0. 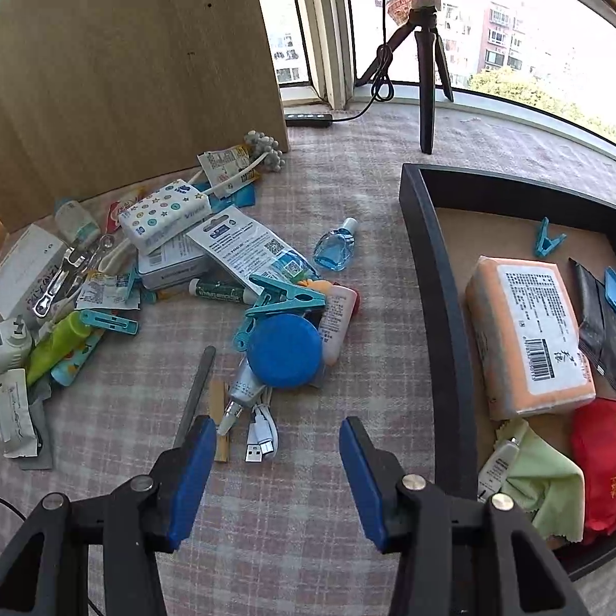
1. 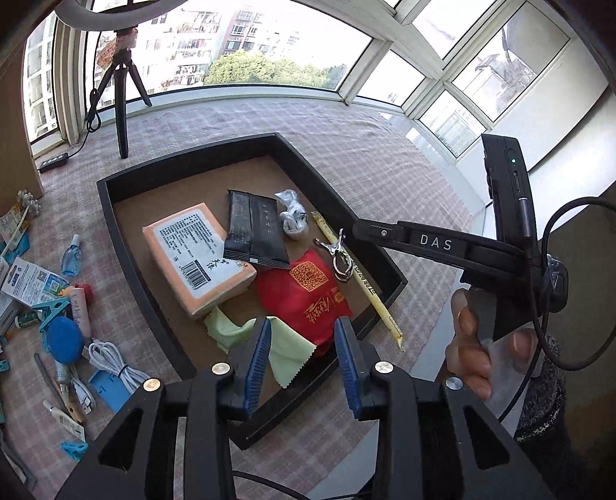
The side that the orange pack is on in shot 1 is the left.
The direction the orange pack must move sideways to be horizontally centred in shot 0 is left.
